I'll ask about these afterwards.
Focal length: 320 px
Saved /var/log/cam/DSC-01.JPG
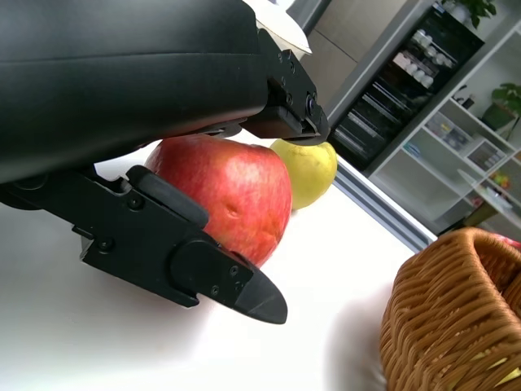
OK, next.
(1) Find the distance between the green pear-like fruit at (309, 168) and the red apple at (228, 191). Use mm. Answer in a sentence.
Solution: It comes to 128 millimeters.
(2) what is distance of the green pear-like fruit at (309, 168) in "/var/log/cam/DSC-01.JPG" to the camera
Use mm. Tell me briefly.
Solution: About 238 millimeters.
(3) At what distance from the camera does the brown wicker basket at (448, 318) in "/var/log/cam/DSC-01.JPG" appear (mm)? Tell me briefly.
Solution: Estimated at 133 millimeters.
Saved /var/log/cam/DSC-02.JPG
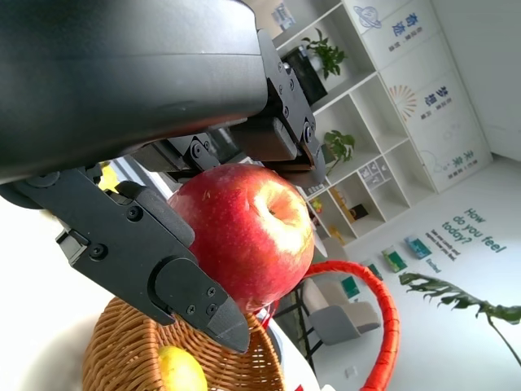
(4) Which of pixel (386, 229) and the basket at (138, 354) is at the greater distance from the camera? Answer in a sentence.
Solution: I'd go with pixel (386, 229).
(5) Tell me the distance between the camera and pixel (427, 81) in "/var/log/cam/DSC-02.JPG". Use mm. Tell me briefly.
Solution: Approximately 3398 millimeters.
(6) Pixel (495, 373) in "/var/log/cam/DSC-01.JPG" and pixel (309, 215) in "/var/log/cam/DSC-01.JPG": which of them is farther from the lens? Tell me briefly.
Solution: Pixel (309, 215) in "/var/log/cam/DSC-01.JPG".
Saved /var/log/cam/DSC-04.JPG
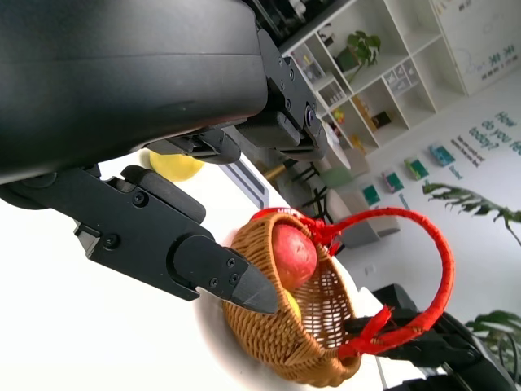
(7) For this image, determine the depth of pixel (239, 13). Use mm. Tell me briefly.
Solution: 82 millimeters or so.
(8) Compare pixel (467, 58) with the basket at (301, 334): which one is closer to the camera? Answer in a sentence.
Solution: Pretty sure it's the basket at (301, 334).
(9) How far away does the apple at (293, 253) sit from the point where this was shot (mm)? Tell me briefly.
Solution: About 338 millimeters.
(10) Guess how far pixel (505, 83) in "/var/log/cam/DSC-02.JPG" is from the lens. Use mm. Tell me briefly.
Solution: Around 2907 millimeters.
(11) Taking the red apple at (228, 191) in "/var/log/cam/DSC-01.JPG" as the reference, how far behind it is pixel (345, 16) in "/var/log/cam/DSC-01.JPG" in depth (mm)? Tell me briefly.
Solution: About 2990 millimeters further away.
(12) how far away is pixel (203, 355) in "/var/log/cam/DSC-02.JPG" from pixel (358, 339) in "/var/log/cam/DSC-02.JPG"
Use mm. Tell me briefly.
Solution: About 3082 millimeters, straight-line.
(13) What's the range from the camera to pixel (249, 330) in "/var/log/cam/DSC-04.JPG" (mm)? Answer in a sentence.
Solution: Its depth is about 281 millimeters.
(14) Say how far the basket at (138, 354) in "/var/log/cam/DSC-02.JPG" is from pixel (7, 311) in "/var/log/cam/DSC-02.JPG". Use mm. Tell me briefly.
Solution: Close to 104 millimeters.
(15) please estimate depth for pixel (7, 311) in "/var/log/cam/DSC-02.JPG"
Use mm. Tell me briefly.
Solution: Approximately 213 millimeters.
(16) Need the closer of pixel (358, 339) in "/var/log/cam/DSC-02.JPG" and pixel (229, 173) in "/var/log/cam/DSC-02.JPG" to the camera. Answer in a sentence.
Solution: That's pixel (229, 173) in "/var/log/cam/DSC-02.JPG".
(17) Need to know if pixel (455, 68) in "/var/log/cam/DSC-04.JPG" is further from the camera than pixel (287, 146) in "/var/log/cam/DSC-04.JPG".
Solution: yes
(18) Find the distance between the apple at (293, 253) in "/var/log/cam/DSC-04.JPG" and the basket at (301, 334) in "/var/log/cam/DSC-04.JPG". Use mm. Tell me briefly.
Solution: Roughly 92 millimeters.
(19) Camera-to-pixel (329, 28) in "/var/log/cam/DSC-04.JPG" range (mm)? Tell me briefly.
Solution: 3521 millimeters, roughly.
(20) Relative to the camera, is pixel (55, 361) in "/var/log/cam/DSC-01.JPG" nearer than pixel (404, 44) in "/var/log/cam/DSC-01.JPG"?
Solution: yes
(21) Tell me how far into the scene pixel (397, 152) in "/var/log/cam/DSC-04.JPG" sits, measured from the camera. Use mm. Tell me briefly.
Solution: 3842 millimeters, roughly.
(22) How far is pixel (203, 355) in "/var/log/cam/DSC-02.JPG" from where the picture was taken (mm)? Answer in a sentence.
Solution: Its depth is about 325 millimeters.
